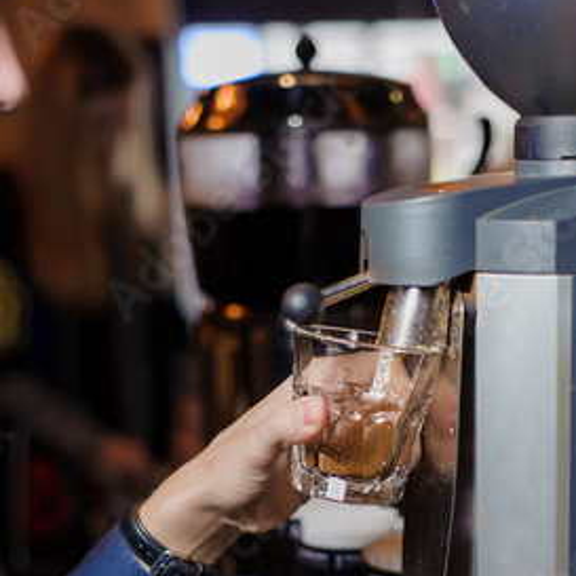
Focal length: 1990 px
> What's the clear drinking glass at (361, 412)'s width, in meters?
0.088 m.
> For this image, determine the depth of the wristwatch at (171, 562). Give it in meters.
1.223 m.
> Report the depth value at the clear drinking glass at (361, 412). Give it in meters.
1.034 m.
